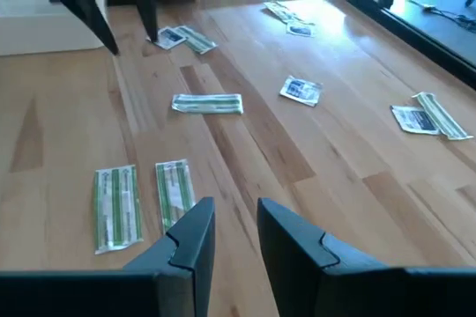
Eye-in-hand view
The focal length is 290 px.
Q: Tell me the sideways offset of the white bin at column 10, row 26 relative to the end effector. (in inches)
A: Best guess: 11.1 inches left.
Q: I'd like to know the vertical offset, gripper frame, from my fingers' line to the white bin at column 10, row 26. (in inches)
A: Target offset 3.5 inches up.
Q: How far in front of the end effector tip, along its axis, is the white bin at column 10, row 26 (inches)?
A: Around 12.6 inches to go.
